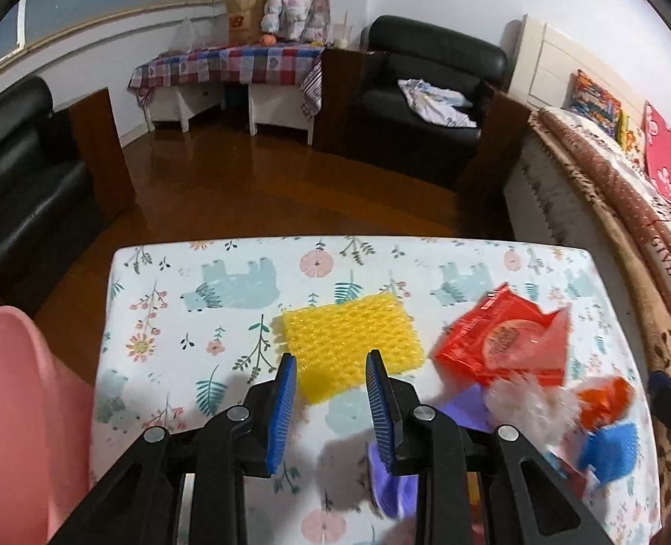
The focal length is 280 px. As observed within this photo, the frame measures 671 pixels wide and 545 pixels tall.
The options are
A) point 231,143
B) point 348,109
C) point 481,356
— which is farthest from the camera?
point 231,143

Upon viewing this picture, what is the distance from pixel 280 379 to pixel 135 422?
0.112 m

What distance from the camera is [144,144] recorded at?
138.8 cm

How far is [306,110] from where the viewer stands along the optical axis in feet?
3.881

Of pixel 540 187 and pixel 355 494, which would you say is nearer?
pixel 355 494

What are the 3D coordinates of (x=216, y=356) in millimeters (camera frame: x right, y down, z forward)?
(-73, 51, 157)

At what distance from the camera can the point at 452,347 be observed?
0.172m

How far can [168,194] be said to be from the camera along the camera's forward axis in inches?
41.24

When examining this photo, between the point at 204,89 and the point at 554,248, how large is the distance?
2030 millimetres

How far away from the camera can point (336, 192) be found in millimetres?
1127

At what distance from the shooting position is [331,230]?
0.982 m

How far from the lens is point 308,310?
0.572ft

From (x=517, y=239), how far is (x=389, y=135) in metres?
0.689

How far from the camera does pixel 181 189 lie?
1.074 m

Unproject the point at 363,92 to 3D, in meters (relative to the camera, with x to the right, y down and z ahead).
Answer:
(0.127, -0.791, 1.067)

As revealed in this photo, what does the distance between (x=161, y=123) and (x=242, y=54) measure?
94.1 centimetres

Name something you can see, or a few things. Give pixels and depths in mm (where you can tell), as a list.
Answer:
- bed (615, 186)
- checked-cloth side table (228, 66): 1090 mm

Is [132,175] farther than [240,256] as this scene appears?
Yes
